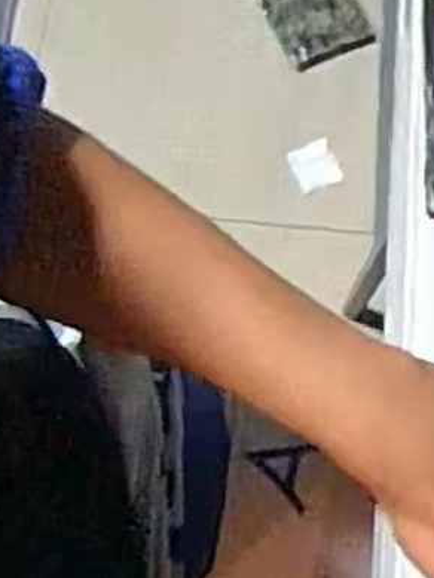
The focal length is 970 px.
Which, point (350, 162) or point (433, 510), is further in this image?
point (350, 162)

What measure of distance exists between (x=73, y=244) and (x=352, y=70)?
3.138 ft

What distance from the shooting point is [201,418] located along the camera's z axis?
0.605m

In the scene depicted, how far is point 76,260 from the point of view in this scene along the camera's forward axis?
42.5 centimetres

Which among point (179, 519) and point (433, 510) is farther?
point (179, 519)

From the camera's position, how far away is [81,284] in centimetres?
43.1

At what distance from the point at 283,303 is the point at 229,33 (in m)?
0.983

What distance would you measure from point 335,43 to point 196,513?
0.884m

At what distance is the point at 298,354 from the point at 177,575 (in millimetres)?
217

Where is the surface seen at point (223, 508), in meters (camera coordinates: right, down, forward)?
(0.004, 0.132, 0.598)

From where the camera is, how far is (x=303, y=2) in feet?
4.414

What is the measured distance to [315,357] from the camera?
418mm

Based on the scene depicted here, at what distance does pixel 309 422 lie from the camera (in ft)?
1.367

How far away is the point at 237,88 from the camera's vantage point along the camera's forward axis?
1.321 metres

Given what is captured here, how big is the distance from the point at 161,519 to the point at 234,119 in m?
0.815

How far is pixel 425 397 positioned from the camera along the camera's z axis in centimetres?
41.3

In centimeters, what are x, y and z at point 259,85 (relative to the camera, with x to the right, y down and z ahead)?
(5.8, -28.1, 131.9)

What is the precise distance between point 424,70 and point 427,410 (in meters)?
0.210

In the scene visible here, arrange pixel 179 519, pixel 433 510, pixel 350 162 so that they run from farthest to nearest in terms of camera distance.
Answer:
pixel 350 162 > pixel 179 519 > pixel 433 510

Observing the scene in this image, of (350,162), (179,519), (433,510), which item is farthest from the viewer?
(350,162)

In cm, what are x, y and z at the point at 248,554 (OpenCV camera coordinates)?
(1.9, 15.7, 59.1)

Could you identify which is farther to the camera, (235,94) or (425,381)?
(235,94)

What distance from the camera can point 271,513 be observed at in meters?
0.599
